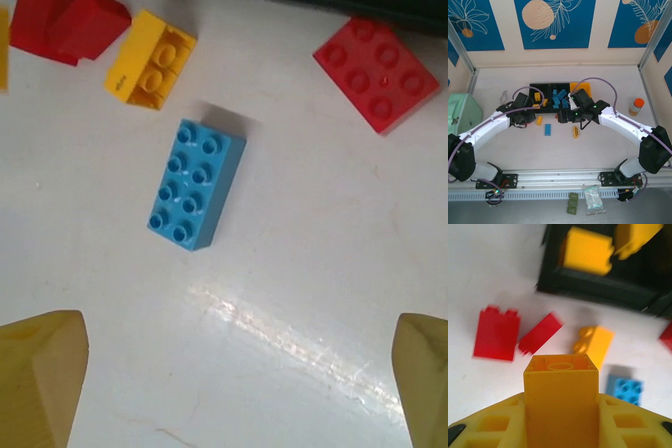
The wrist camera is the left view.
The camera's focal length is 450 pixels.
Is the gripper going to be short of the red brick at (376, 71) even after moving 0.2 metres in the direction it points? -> no
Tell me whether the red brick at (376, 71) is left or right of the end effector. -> right
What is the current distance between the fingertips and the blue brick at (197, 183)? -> 13.8 centimetres
